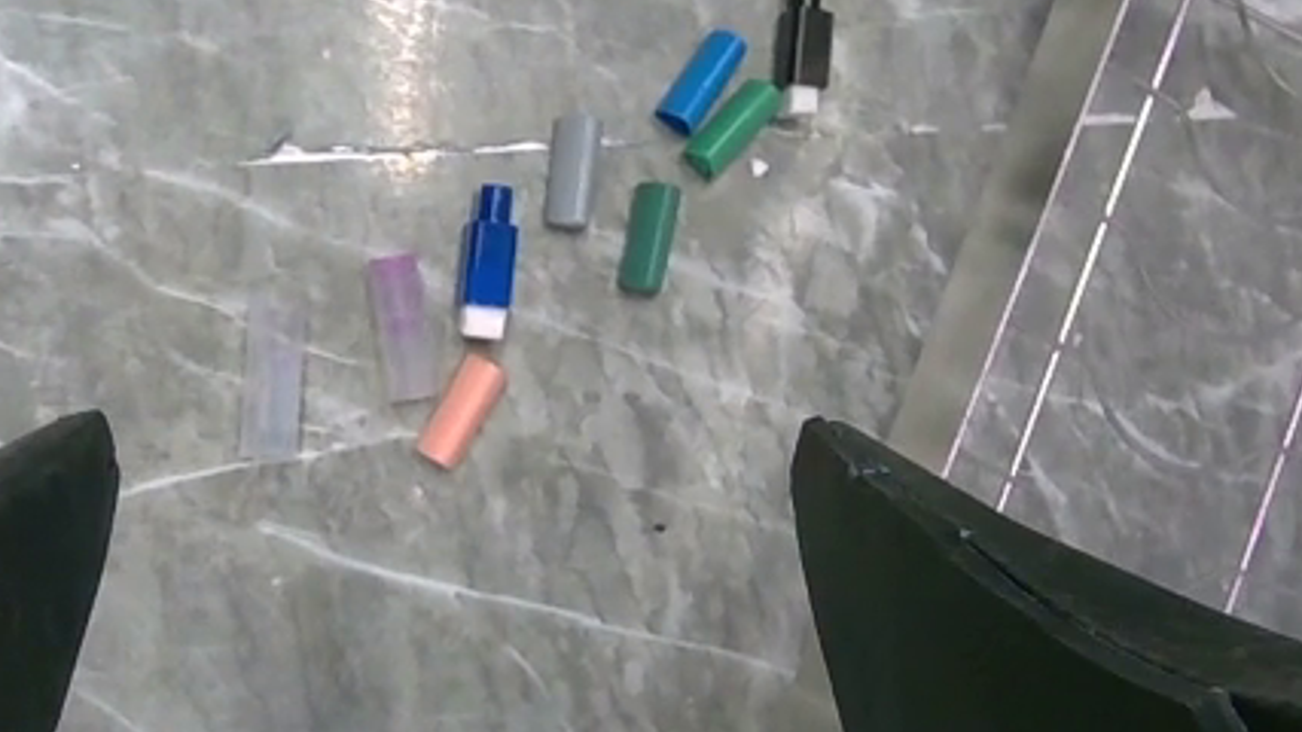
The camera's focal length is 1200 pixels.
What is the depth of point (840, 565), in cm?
12.9
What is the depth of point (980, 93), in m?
0.369
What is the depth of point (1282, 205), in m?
0.395
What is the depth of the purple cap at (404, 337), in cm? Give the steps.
Real size: about 3.9 cm
Opposite edges: (389, 258), (417, 399)
Apparent size = sqrt((417 - 389)^2 + (399 - 258)^2) = 144 px
Depth = focal length * real size / apparent size = 1200 * 3.9 / 144 = 32.5 cm
